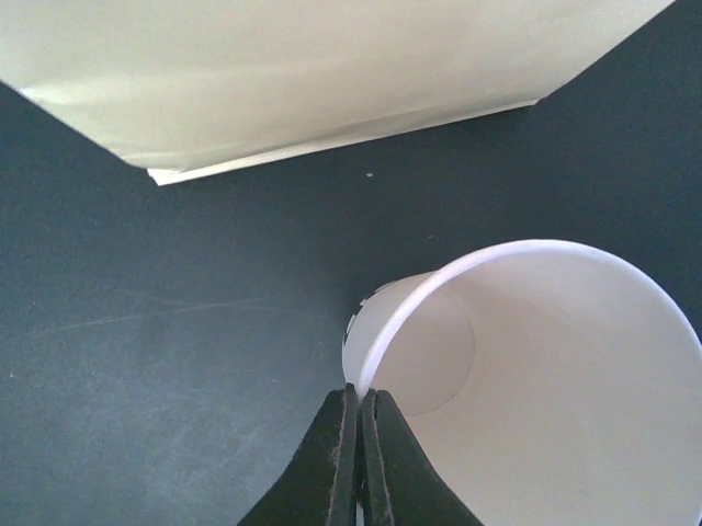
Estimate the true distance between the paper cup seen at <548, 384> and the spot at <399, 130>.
14.3 centimetres.
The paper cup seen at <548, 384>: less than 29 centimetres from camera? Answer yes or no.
Yes.
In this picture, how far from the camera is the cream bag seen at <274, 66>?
12.1 centimetres.
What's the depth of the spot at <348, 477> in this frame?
6.4 centimetres.
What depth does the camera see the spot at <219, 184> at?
22.2 centimetres.
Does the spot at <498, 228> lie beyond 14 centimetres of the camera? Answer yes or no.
Yes.
